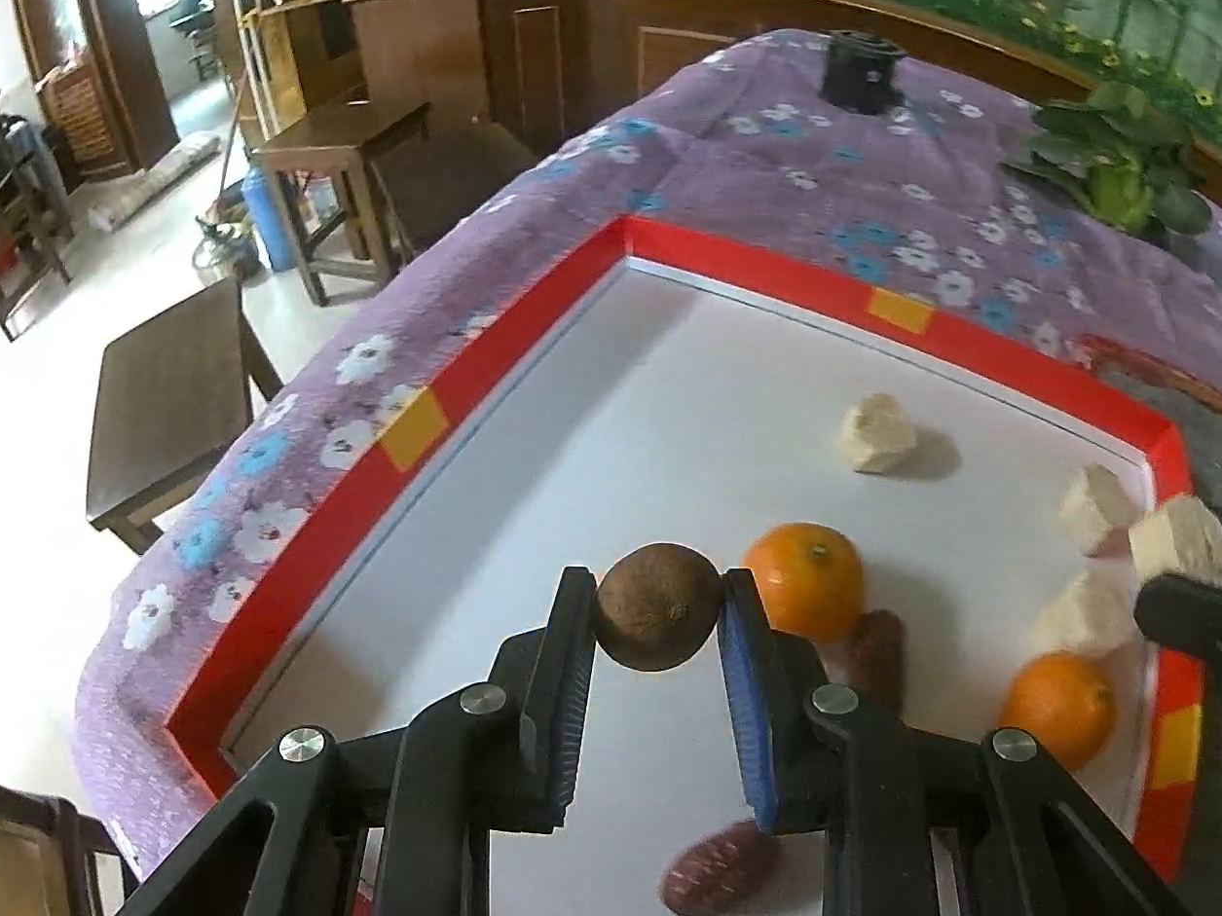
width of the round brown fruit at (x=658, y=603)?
22 mm
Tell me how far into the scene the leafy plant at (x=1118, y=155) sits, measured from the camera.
299 mm
